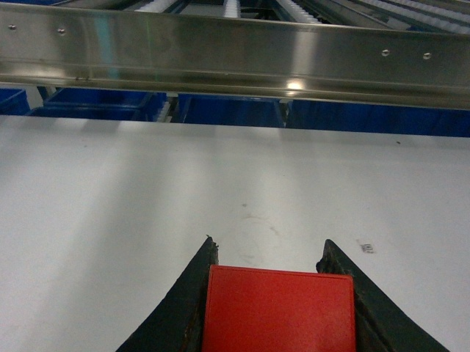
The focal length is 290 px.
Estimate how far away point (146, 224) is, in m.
0.368
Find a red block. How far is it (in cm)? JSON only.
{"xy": [260, 311], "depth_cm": 6.6}
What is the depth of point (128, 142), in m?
0.475
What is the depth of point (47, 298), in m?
0.295
